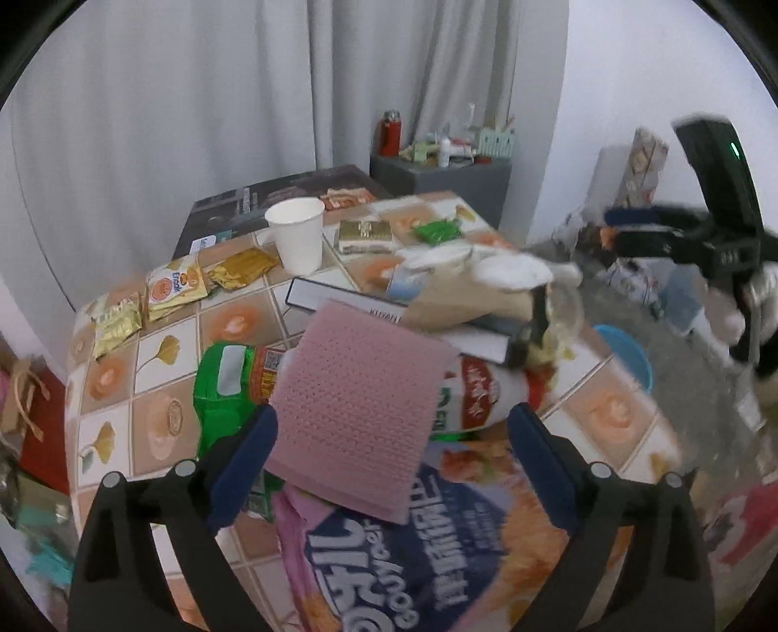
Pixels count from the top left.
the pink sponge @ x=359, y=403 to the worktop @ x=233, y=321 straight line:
24 centimeters.
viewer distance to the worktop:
32 centimeters.
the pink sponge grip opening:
8 centimeters.
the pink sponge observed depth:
15 centimeters.
